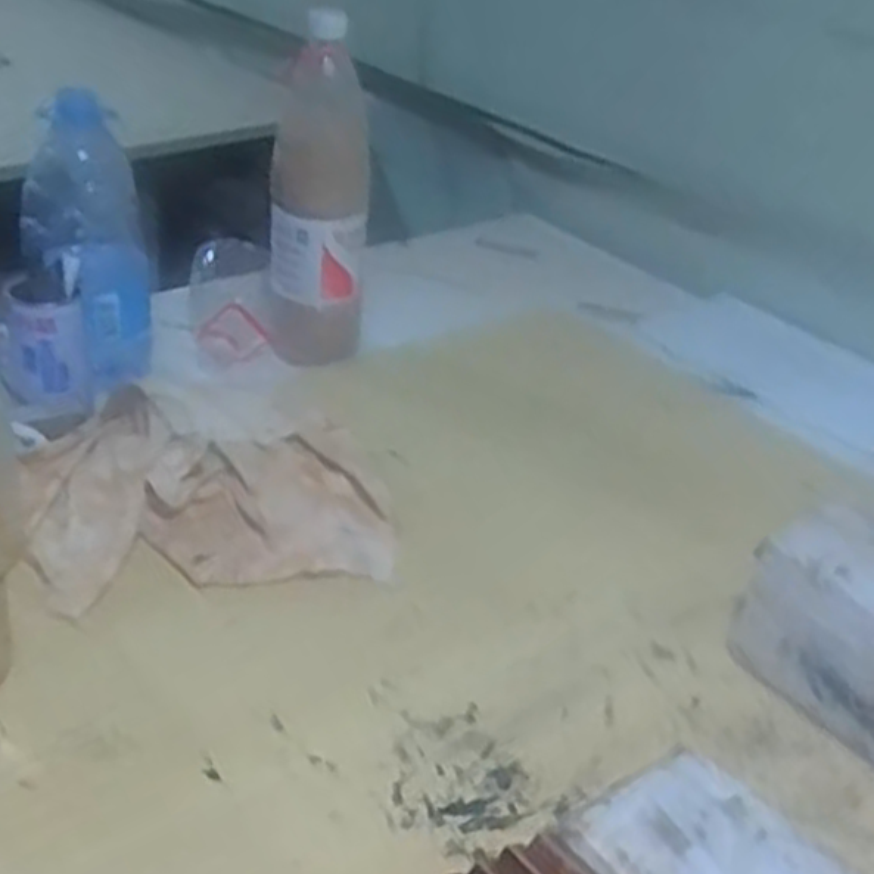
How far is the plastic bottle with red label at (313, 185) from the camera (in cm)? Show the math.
Edge pixels: (319, 7), (319, 365)
Real span: about 32.1 cm
Span in the image = 365 - 7 = 358 px
Focal length: about 1130 px
Distance from the camera = focal length * real span / span in the image = 1130 * 32.1 / 358 = 101.3 cm
